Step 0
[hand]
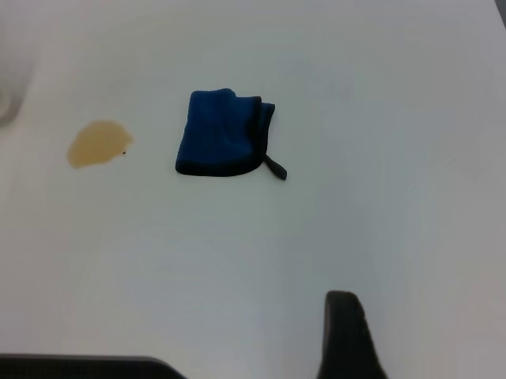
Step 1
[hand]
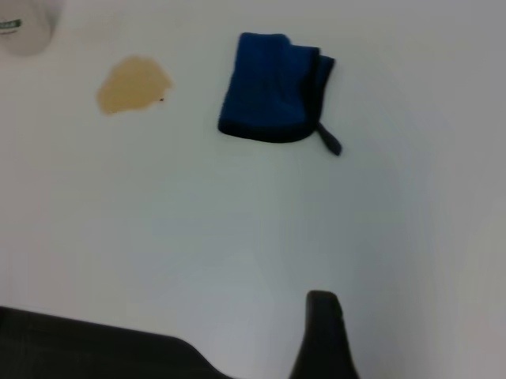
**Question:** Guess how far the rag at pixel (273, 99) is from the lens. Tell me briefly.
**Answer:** Roughly 20.2 inches from the viewpoint.

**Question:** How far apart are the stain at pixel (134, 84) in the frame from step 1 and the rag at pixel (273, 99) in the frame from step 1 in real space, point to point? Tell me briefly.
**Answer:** ~6.2 inches

